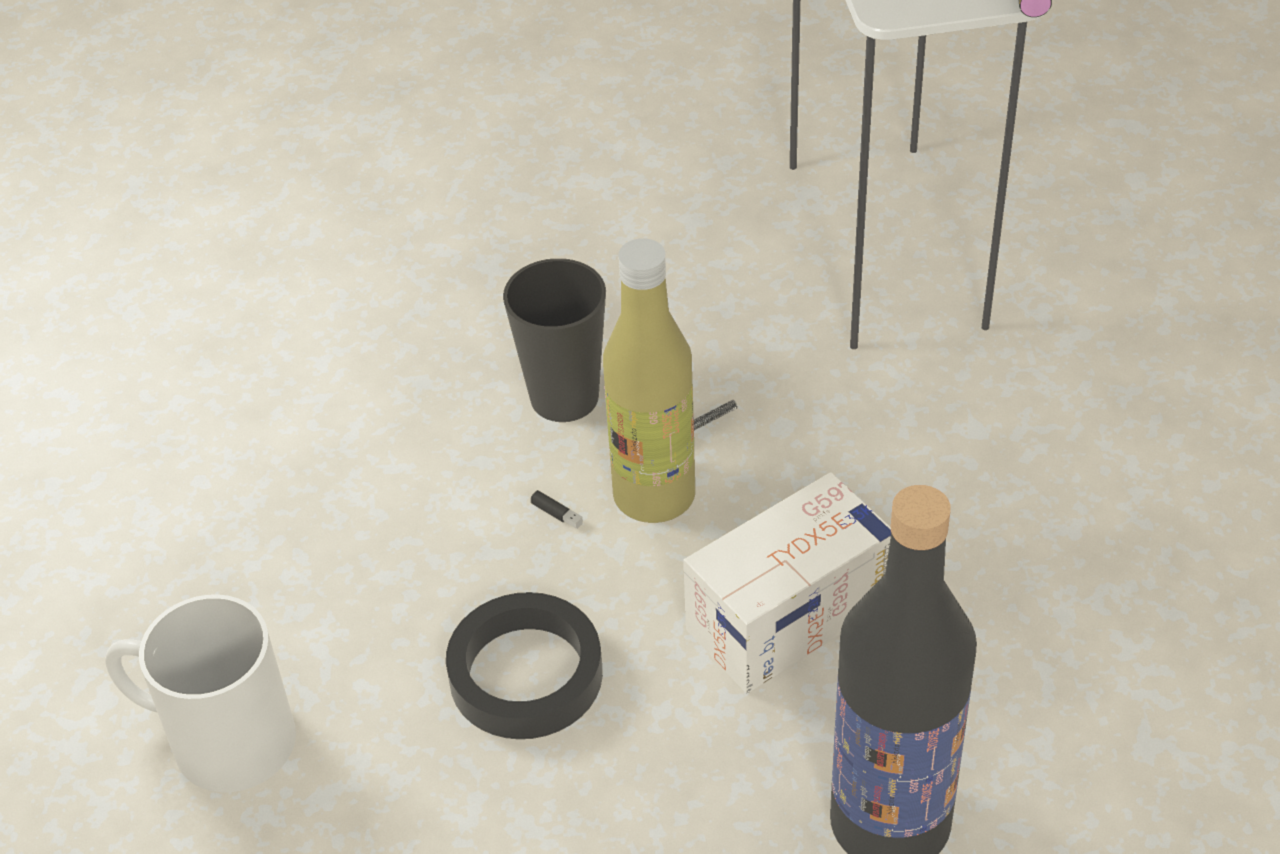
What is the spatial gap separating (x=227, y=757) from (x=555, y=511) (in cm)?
29.8

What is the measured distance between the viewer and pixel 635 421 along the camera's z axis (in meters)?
1.35

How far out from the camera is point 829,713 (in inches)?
51.66

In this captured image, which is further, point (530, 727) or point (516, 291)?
point (516, 291)

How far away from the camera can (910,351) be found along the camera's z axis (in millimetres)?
1534

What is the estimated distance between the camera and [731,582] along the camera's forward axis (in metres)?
1.29

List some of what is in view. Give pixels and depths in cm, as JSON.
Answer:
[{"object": "box", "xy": [784, 580], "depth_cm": 129.1}]

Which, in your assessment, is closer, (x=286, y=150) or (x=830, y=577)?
(x=830, y=577)

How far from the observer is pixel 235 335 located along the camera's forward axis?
157.5 centimetres

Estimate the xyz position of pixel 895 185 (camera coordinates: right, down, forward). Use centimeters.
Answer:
(21.2, -20.1, 166.6)

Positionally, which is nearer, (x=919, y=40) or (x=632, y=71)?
(x=919, y=40)

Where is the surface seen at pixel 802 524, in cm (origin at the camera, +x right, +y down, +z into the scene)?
(10.7, 6.4, 132.2)

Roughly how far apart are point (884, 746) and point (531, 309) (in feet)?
1.60

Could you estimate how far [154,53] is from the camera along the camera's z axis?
1830mm

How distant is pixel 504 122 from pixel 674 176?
167mm

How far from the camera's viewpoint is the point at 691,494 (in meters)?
1.43

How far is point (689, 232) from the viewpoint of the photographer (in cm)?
163.6

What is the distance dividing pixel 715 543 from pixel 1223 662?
1.136 ft
